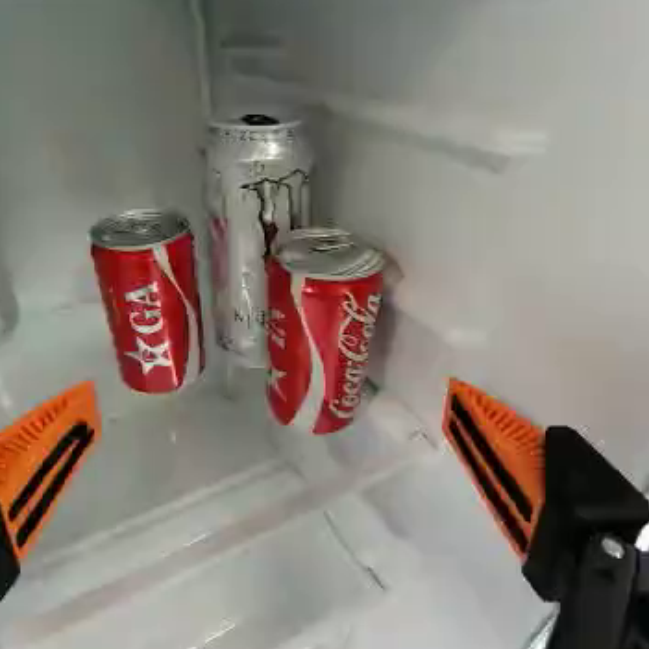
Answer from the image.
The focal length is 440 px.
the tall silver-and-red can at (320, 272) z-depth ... 201 mm.
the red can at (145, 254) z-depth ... 229 mm.
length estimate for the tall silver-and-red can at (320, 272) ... 112 mm.
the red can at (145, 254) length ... 112 mm.
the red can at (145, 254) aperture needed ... 52 mm.
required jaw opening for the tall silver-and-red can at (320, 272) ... 54 mm.
